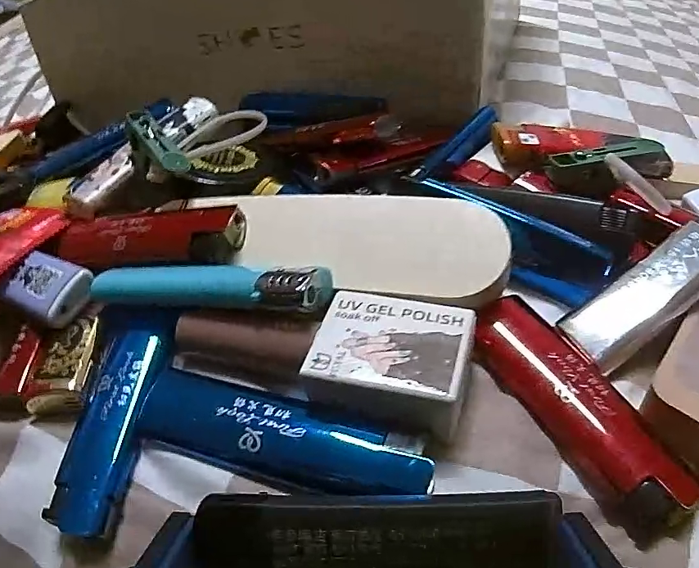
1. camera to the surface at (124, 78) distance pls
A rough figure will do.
approximately 29cm
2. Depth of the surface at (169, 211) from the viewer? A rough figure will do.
approximately 17cm
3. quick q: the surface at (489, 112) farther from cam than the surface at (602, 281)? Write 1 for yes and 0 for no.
1
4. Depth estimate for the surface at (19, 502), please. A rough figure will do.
approximately 12cm
